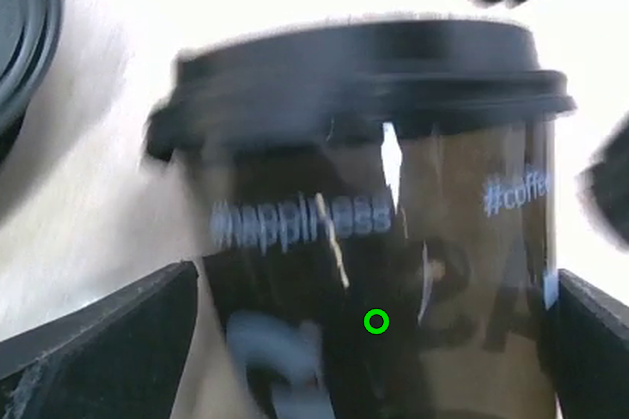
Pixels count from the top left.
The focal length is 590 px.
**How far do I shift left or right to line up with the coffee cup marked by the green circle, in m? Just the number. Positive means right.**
0.004

